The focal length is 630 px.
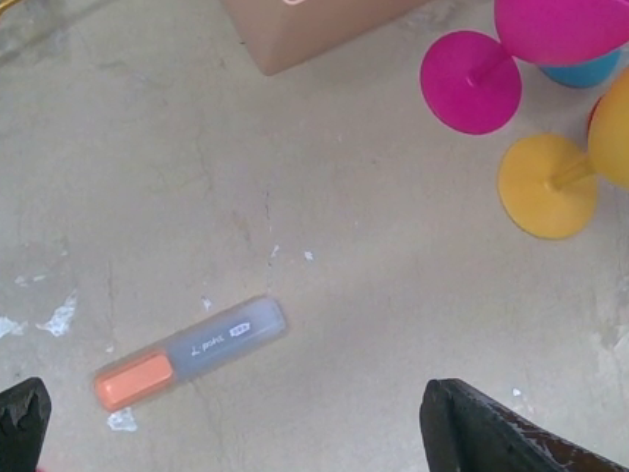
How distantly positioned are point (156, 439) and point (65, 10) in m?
0.274

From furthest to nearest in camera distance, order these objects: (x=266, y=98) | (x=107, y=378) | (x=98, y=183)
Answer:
1. (x=266, y=98)
2. (x=98, y=183)
3. (x=107, y=378)

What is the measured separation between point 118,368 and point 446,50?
305mm

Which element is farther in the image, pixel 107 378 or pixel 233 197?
pixel 233 197

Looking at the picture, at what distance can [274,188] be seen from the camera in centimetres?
40.9

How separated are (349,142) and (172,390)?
197 mm

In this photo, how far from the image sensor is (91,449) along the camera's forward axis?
0.354 meters

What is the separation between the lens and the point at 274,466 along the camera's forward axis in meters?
0.375

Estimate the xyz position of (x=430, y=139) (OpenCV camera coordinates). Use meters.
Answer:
(0.078, -0.064, 0.439)

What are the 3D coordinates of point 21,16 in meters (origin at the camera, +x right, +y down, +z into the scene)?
(-0.185, -0.138, 0.396)

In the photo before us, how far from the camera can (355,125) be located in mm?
429

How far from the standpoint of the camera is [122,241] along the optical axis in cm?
38.2

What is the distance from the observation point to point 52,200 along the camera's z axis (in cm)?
37.8

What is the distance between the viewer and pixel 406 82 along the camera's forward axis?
443mm

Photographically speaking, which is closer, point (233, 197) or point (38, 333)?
point (38, 333)

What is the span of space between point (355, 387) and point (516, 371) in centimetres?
11.2

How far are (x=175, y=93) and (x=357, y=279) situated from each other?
0.167 meters

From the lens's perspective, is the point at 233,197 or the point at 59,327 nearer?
the point at 59,327

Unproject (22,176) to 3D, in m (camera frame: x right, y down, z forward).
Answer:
(-0.178, -0.036, 0.377)

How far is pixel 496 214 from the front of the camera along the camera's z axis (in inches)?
17.27

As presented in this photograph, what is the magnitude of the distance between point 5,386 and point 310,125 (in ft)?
0.816

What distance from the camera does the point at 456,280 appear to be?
42.3cm

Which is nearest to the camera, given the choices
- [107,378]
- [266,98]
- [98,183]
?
[107,378]
